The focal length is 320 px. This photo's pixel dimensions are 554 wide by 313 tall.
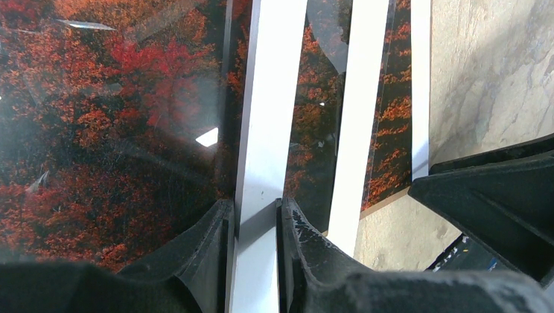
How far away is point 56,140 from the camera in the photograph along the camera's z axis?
0.366 feet

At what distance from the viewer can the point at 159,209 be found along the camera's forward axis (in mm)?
137

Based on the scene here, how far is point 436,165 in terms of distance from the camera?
233mm

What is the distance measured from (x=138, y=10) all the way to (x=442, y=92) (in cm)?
19.9

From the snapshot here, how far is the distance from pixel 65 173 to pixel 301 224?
0.088 m

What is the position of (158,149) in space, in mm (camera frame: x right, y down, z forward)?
(-49, -3, 130)

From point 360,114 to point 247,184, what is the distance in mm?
80

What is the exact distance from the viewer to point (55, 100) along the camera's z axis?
0.108 metres

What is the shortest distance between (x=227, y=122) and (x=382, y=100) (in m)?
0.100

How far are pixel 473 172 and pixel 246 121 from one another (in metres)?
0.137

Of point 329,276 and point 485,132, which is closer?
point 329,276

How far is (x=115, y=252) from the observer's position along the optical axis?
13.2 centimetres

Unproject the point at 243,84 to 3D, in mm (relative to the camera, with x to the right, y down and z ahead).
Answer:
(-15, -32, 141)

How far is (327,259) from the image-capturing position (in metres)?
0.080

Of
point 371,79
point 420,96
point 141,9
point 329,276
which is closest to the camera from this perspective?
point 329,276

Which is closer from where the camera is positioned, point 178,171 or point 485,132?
point 178,171

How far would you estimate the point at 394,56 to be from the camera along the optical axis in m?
0.187

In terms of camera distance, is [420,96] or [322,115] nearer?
[322,115]

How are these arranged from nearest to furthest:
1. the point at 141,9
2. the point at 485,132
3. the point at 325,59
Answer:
the point at 141,9
the point at 325,59
the point at 485,132

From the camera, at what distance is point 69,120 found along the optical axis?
112 millimetres

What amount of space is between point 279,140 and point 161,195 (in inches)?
2.36

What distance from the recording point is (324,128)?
0.571 feet

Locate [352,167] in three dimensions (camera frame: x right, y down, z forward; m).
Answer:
(0.045, 0.007, 0.193)
